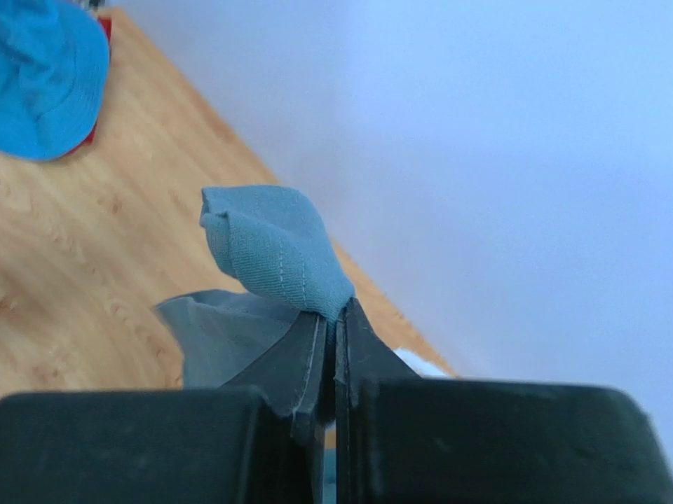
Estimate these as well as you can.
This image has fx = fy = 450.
how far apart the point at [594, 116] and the pinched cloth at [278, 253]
a) 75.2 cm b) 44.4 cm
-> b
Okay, how far behind the point at [307, 397] does the pinched cloth at [278, 253] sit?
a) 11.5 cm b) 5.3 cm
-> b
How far is the point at [540, 362] from me, looking through this camera?
a) 41.1 cm b) 66.6 cm c) 25.4 cm
-> b
Calculate the distance from the point at [342, 212] to the point at [391, 289].
a) 44.0 cm b) 26.0 cm c) 15.4 cm
-> c
depth of the point at [594, 116]
a) 149.2 cm b) 81.9 cm c) 24.7 cm d) 44.9 cm
-> d
What's the range from the camera to the point at [316, 158]?
a) 23.0 cm b) 13.4 cm c) 39.6 cm d) 68.0 cm
-> d
Measure how far the point at [150, 40] and the point at [316, 158] are from each other.
a) 85.8 cm b) 54.6 cm c) 34.8 cm
-> c
